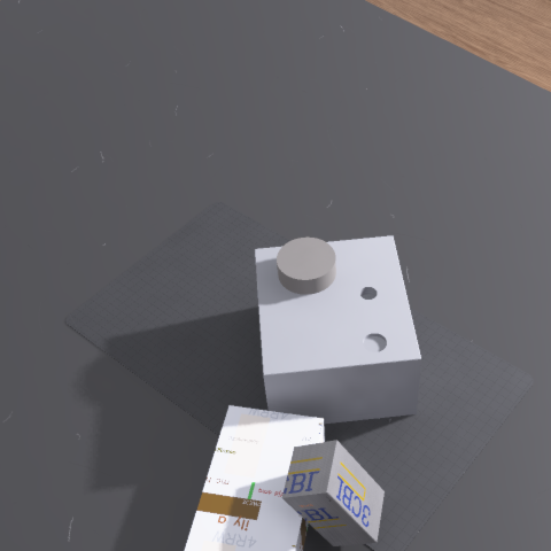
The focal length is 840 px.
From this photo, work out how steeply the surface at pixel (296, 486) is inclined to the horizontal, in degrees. 29°
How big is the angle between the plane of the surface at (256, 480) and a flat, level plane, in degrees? 0°
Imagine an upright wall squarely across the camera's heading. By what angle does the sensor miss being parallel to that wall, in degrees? 47°
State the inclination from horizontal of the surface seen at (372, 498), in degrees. 61°
